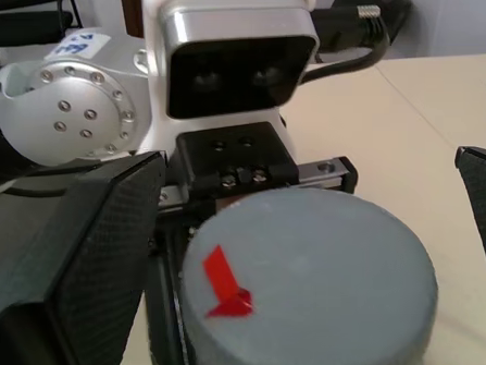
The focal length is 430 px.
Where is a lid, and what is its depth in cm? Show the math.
Pixel: (303, 291)
Opposite edges: (179, 291), (437, 291)
Span in the image = 437 − 179 = 258 px
Actual span ≈ 4.6 cm
Distance from the camera = focal length × actual span / span in the image = 430 × 4.6 / 258 = 7.7 cm
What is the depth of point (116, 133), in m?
0.208
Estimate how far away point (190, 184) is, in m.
0.127
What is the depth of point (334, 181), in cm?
15.3
